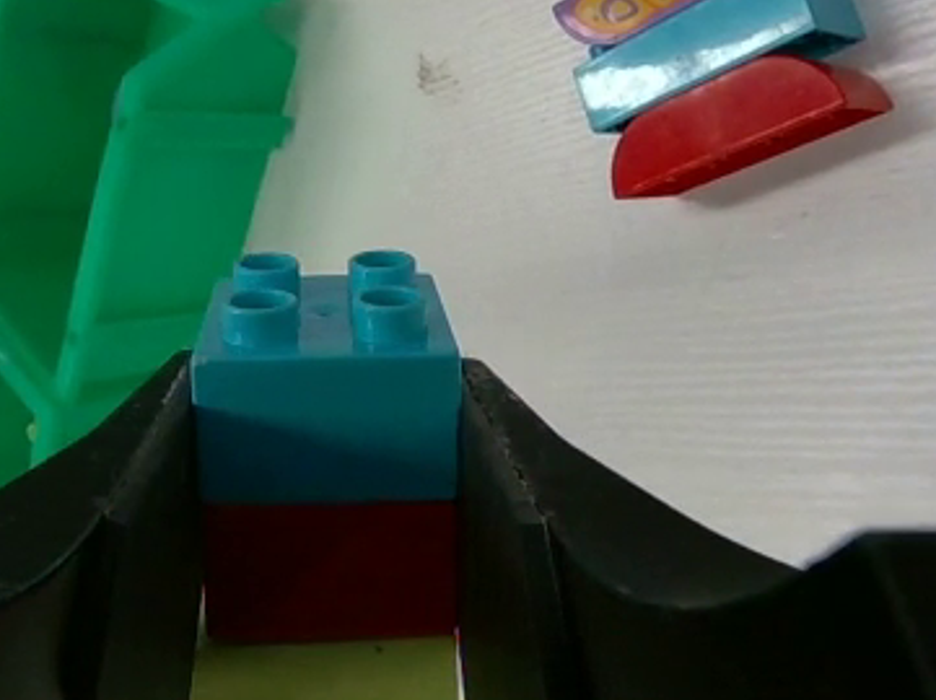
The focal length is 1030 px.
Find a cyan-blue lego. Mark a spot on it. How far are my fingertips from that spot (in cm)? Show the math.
Where the fingertips would meet: pixel (328, 380), depth ≈ 14.9 cm
Cyan-blue lego: pixel (327, 377), depth ≈ 11.7 cm
Forward = object depth - fingertip depth = 11.7 - 14.9 = -3.2 cm
Right of the fingertips ≈ 0.0 cm
Down from the fingertips ≈ -0.5 cm
Total distance = sqrt(forward^2 + right^2 + down^2) = sqrt((-3.2)^2 + 0.0^2 + (-0.5)^2) = 3.2 cm
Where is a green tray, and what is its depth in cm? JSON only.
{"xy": [81, 79], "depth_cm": 45.9}
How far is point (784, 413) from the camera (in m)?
0.271
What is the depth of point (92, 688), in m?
0.074
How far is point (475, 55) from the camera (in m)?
0.341
